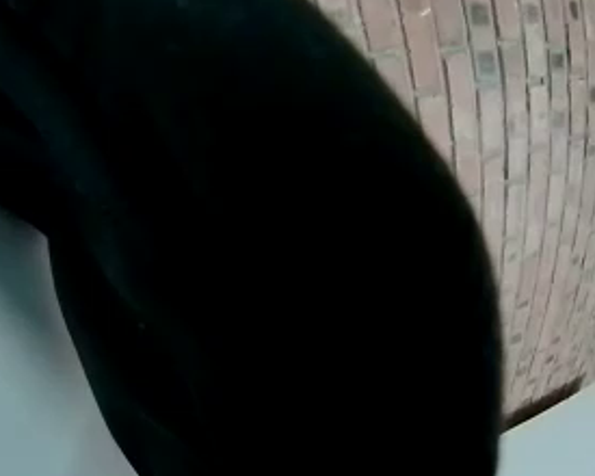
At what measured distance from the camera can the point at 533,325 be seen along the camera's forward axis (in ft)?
2.518

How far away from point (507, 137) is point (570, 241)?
1.170 ft

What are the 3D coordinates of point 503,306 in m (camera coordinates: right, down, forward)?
(0.501, 0.141, 0.710)

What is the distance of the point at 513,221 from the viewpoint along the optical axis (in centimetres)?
62.8

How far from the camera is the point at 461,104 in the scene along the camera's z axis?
1.719 feet

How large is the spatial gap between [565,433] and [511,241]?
757mm

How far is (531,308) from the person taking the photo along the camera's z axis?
29.12 inches

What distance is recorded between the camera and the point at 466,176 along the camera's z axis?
1.871ft

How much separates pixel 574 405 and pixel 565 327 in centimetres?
34.8

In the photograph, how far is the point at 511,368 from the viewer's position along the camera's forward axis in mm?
819

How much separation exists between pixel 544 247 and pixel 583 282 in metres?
0.259

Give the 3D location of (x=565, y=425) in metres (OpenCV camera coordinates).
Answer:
(0.923, 0.565, 0.793)

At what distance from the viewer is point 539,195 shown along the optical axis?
61.9cm

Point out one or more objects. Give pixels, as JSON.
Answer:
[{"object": "black backpack", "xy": [249, 258]}]

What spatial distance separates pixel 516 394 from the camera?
2.894ft
